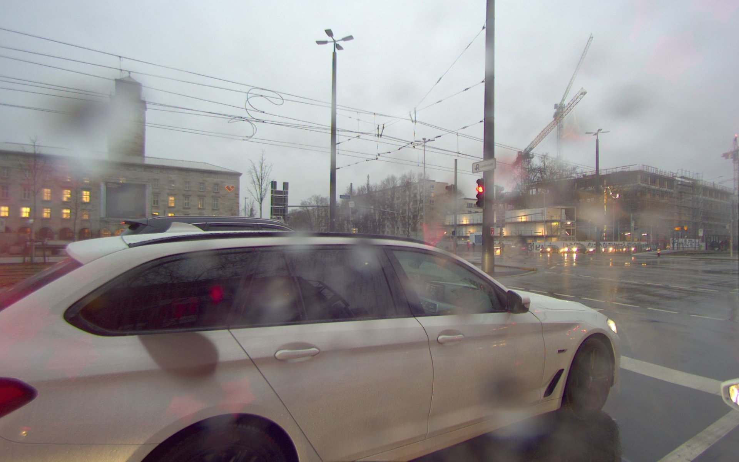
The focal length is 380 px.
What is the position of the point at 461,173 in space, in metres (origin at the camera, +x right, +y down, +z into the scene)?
(3.58, -2.35, 15.26)

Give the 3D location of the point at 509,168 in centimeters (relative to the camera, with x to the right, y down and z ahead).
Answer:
(518, -236, 1432)

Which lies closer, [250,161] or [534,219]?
[250,161]

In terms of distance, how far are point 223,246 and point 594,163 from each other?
176ft

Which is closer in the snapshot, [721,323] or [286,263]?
[286,263]

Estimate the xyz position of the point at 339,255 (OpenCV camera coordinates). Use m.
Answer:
(-0.20, 0.13, 2.29)

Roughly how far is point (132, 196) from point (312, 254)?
2120 inches

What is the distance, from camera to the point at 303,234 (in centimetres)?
223

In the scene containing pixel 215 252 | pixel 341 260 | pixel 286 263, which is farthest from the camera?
pixel 341 260

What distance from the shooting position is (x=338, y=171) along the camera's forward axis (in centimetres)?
2318

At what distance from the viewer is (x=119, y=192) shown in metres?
46.4

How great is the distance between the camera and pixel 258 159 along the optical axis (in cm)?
2189

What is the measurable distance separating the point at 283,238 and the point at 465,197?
13867 mm

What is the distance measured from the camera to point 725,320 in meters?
6.82

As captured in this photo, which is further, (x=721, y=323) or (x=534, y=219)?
(x=534, y=219)

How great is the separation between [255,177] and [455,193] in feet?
37.1

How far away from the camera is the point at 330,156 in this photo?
25.5 m

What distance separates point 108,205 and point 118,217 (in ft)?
5.61

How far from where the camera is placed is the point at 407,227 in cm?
5527

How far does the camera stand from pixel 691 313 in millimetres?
7422

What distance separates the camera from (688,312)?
7.42m

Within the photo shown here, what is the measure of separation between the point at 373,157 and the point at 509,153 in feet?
34.2

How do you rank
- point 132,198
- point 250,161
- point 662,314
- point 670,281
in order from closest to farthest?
point 662,314 < point 670,281 < point 250,161 < point 132,198
